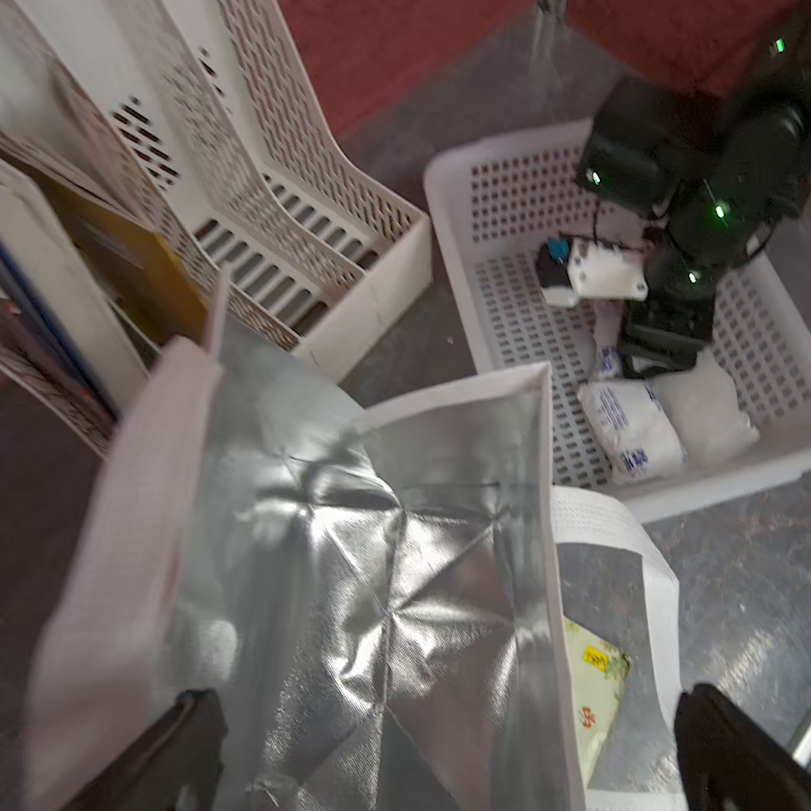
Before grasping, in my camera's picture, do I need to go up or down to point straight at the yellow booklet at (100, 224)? In the picture, up.
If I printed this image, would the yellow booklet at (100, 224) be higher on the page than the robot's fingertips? Yes.
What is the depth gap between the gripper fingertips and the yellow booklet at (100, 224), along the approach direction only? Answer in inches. About 10.5 inches along the axis.
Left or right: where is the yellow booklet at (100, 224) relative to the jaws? Looks like left.
